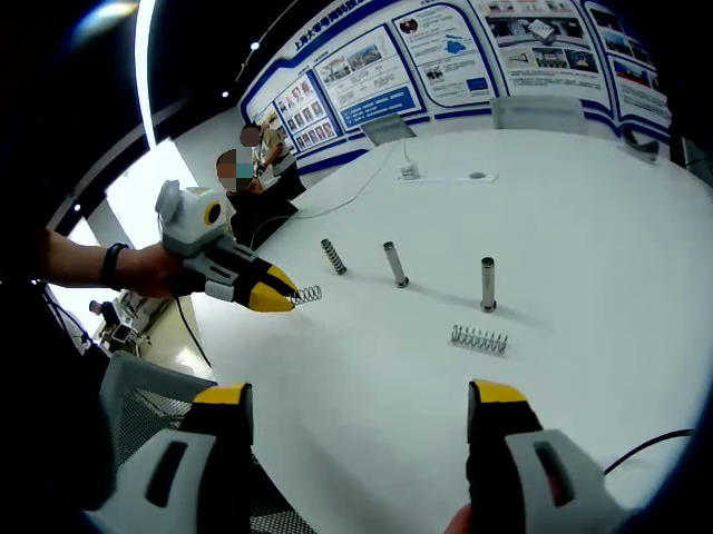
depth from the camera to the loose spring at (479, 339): 18 cm
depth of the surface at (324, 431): 17 cm
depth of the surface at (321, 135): 283 cm
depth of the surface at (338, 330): 26 cm
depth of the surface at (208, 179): 344 cm
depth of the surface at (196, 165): 319 cm
